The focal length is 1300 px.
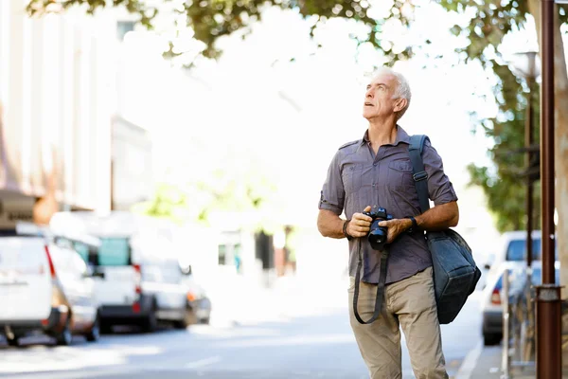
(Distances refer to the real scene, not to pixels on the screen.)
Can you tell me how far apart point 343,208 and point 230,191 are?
53.6 meters

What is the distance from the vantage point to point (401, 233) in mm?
5754

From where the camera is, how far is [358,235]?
5.61 m

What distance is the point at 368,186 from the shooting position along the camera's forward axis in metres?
5.79

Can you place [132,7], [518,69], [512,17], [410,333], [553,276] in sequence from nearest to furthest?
[410,333] < [553,276] < [512,17] < [132,7] < [518,69]

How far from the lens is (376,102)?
590cm

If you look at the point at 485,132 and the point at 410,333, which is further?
the point at 485,132

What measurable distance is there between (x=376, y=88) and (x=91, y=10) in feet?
30.2

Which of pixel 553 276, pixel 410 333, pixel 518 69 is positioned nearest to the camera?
pixel 410 333

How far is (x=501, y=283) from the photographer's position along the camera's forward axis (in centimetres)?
1897

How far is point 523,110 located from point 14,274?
10846 millimetres

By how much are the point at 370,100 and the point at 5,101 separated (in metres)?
29.2

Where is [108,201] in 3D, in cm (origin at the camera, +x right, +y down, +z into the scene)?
(-668, 45, 4938)

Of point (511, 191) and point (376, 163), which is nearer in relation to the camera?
point (376, 163)

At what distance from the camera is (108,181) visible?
161 ft

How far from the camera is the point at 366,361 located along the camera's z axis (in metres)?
5.88

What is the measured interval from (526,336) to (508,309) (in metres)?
0.47

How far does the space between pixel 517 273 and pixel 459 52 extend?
285 centimetres

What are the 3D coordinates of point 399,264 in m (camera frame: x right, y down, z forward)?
(0.51, 0.33, 5.74)

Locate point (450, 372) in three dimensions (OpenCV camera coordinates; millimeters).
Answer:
(1891, 2085, 14766)

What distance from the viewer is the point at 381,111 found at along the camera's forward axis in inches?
232

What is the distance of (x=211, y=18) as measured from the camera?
53.3ft
